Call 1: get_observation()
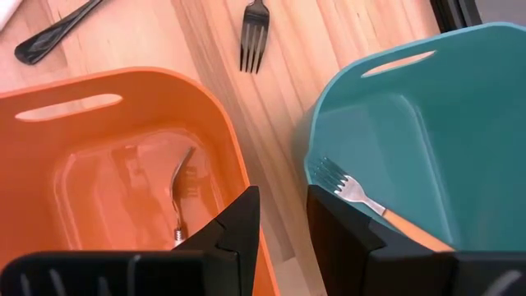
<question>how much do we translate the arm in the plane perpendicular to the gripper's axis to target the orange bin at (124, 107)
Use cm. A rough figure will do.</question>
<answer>left by 11 cm / up by 2 cm</answer>
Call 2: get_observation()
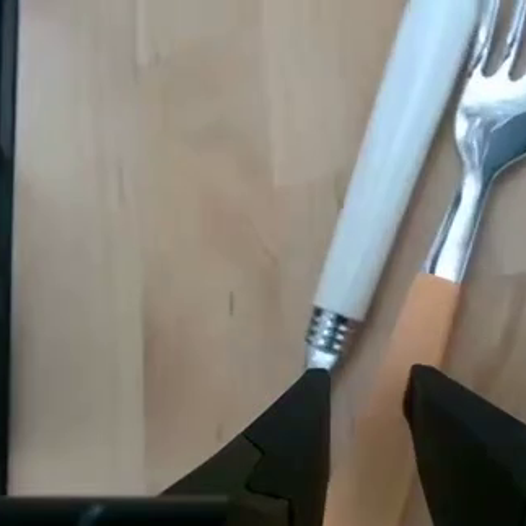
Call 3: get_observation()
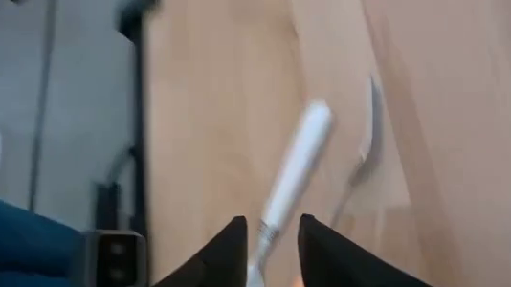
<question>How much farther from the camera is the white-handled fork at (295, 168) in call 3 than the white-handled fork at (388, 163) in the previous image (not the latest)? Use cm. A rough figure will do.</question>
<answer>9 cm</answer>
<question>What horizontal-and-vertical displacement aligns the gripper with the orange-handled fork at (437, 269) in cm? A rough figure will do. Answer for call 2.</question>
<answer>right by 1 cm / up by 2 cm</answer>
